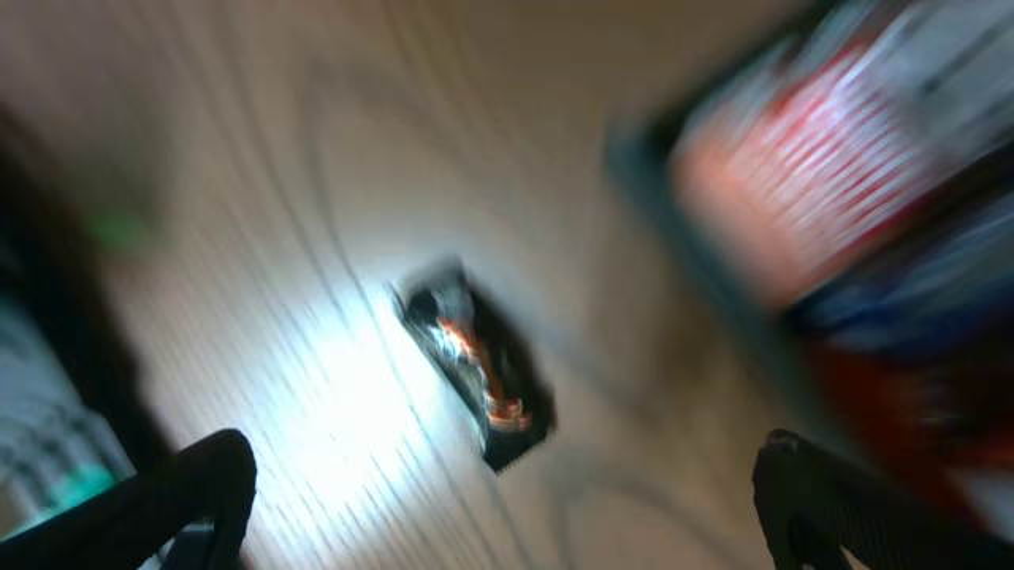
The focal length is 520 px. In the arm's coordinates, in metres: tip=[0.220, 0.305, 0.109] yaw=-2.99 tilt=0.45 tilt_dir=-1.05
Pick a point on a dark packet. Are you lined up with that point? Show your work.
Dark packet: pixel (469, 342)
Spot straight below the gripper: (553, 362)
Offset right in the image ~ -0.031 m
Offset up in the image ~ 0.010 m
Image right, in the arm's axes = (cos(yaw), sin(yaw)) = (cos(-2.99), sin(-2.99)) = (-0.989, -0.151)
Image up, in the arm's axes = (-sin(yaw), cos(yaw)) = (0.151, -0.989)
Move = offset right * image right + offset up * image up = -0.031 * (-0.989, -0.151) + 0.010 * (0.151, -0.989) = (0.032, -0.005) m
Target = tip + move = (0.220, 0.305) + (0.032, -0.005) = (0.252, 0.300) m
Length of the move = sqrt(0.032**2 + (-0.005)**2) = 0.032 m
Lined up (within 0.02 m)? 0.032 >= 0.02, so no
